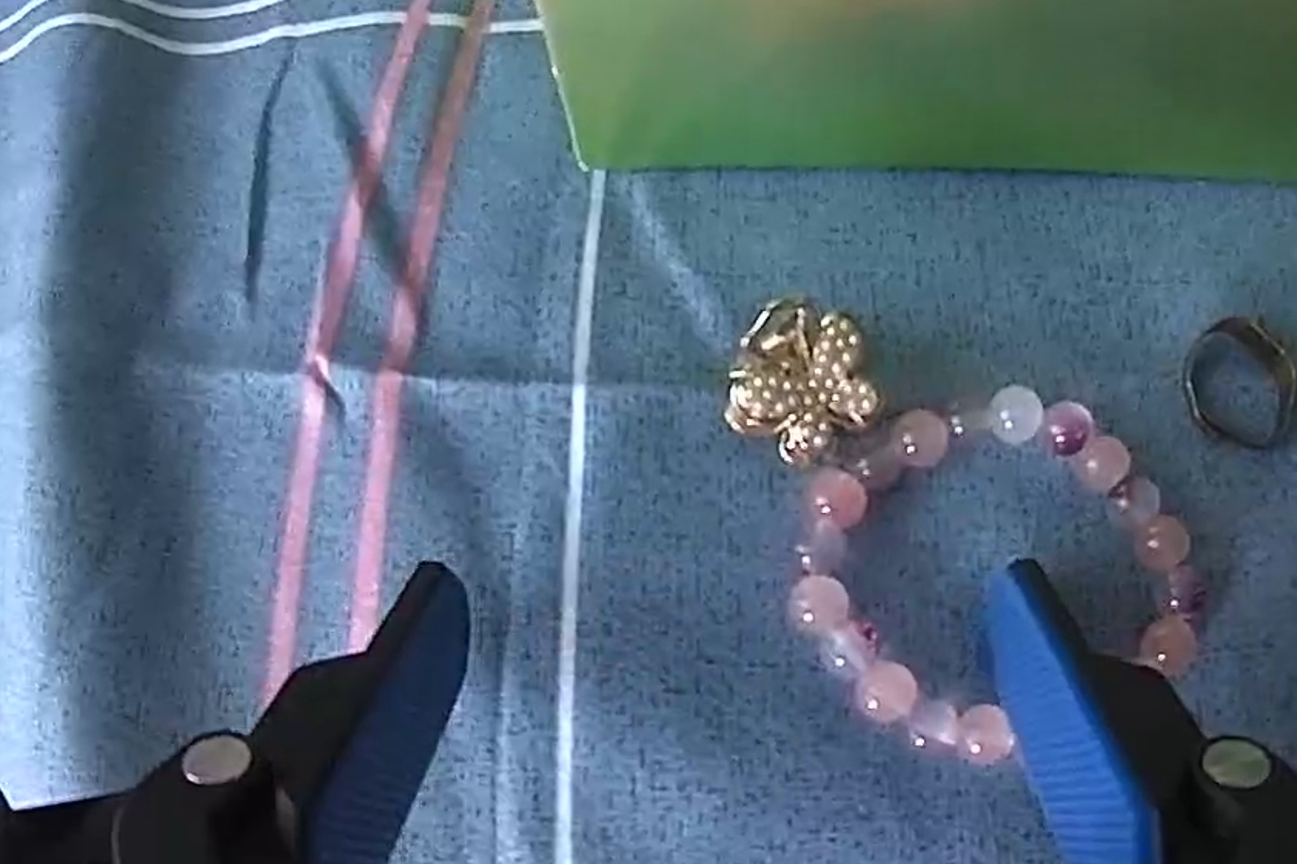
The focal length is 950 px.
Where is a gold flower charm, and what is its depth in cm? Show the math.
Pixel: (801, 387)
Edge pixels: (739, 340), (872, 424)
Size in pixels = √((872 - 739)² + (424 - 340)²) = 157 px
Actual size ≈ 2.2 cm
Distance = focal length · actual size / size in pixels = 950 · 2.2 / 157 = 13.3 cm
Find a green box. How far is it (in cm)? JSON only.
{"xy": [1109, 17], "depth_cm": 12.5}
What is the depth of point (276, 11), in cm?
19.9
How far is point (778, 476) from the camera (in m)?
0.136
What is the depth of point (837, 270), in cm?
15.3
